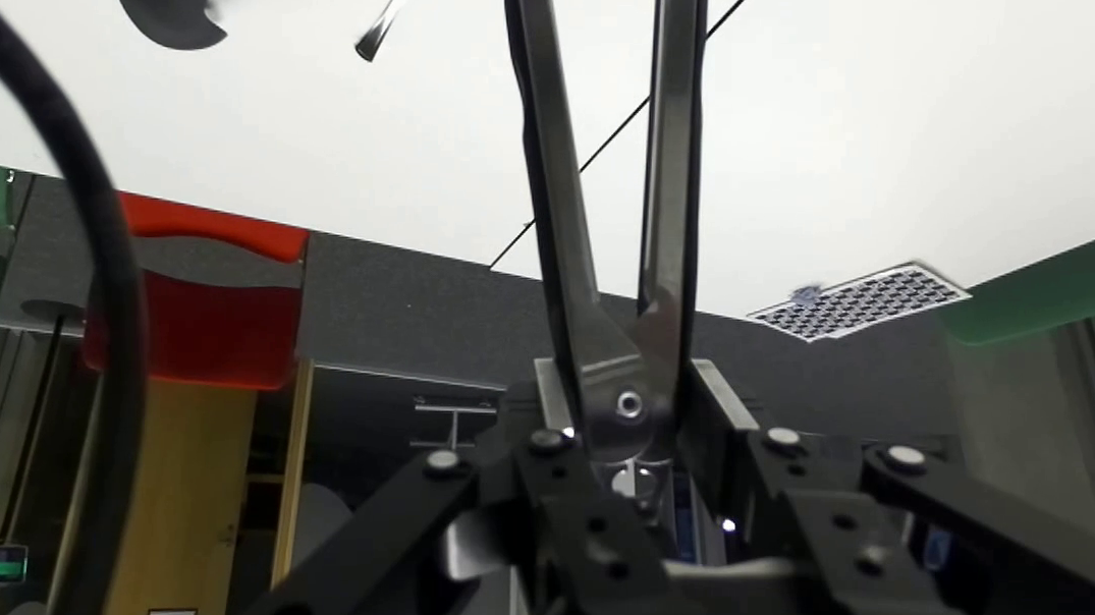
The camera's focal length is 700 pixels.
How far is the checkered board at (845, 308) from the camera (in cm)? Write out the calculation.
Physical size ≈ 28.8 cm
Edge pixels: (777, 329), (943, 279)
Apparent size = √((943 - 777)² + (329 - 279)²) = 173 px
Distance from the camera = focal length · physical size / apparent size = 700 · 28.8 / 173 = 116.5 cm
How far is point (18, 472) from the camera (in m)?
3.340
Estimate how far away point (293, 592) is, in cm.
9.3
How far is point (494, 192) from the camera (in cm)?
91.2
